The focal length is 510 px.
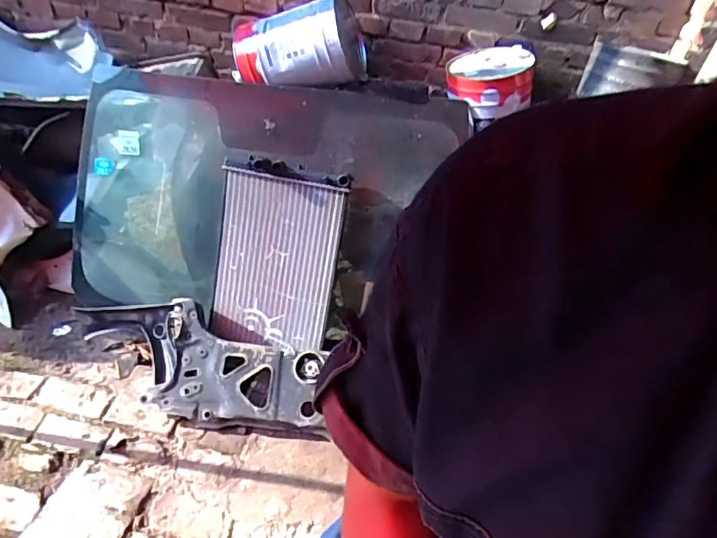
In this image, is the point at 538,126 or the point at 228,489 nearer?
the point at 538,126

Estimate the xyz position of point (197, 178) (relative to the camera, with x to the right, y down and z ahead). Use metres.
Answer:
(-0.497, -0.280, 1.589)

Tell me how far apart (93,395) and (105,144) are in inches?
32.65

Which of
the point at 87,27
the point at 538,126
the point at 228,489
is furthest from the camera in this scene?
the point at 87,27

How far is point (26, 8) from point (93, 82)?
338 millimetres

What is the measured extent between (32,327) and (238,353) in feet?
2.71

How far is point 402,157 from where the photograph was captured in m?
1.61

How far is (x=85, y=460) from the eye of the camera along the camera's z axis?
1.50m

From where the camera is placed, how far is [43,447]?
1.52m

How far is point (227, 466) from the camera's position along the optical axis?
1.53 metres

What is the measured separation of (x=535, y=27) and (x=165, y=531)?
5.937 ft

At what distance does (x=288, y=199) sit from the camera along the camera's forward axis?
5.214 feet

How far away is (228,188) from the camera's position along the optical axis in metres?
1.59

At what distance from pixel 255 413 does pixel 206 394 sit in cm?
17.5

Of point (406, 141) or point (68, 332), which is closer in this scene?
point (406, 141)

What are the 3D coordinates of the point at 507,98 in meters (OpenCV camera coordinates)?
(0.430, -0.493, 1.488)

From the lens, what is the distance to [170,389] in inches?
62.24

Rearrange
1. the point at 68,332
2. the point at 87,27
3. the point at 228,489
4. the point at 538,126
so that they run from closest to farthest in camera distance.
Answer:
the point at 538,126 → the point at 228,489 → the point at 87,27 → the point at 68,332

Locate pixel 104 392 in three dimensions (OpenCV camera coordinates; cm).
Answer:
(-82.4, 40.0, 166.8)

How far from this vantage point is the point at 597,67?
144.7cm

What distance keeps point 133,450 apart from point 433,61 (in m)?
1.54

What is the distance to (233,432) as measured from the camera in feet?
5.22

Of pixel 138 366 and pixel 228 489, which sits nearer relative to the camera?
pixel 228 489
